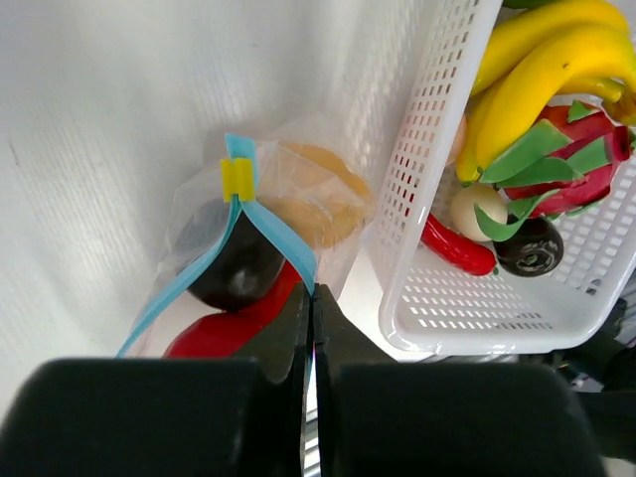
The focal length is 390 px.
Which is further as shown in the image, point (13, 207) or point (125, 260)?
point (125, 260)

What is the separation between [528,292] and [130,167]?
1.260 ft

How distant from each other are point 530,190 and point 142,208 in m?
0.293

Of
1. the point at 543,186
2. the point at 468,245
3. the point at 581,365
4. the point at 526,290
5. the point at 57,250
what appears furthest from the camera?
the point at 581,365

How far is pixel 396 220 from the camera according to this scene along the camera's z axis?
272 mm

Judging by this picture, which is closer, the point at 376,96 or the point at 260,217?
the point at 260,217

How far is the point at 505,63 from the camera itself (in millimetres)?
291

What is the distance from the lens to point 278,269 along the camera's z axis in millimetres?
217

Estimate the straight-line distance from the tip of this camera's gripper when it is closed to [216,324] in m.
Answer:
0.078

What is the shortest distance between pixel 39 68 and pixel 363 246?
0.265 meters

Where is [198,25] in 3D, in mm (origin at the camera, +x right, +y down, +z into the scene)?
(-78, -139, 245)

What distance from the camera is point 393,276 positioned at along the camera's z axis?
0.828 feet

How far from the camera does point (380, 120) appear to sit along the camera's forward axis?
31.8 centimetres

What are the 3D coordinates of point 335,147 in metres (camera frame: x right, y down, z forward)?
(0.013, -0.076, 0.312)

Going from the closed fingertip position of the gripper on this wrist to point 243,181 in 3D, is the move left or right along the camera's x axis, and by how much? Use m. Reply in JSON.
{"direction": "left", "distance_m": 0.023}

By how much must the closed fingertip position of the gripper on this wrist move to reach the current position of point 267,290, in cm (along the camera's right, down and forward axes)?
(-2.7, 0.8, 6.9)

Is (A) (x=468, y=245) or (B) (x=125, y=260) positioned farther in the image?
(A) (x=468, y=245)

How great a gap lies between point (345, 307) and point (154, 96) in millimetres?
242

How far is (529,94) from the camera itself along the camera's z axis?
0.898 feet

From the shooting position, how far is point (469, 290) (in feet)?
1.208

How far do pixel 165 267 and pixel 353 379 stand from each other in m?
0.272

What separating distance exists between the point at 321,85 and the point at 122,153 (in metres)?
0.149

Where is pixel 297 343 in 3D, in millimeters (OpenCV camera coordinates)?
(-5, 23, 88)

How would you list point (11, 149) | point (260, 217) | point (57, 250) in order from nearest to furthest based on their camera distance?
1. point (260, 217)
2. point (11, 149)
3. point (57, 250)

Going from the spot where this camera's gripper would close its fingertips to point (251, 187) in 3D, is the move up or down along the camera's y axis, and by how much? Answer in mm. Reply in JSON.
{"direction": "up", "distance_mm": 37}

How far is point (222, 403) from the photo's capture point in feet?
0.101

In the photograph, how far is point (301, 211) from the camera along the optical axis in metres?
0.209
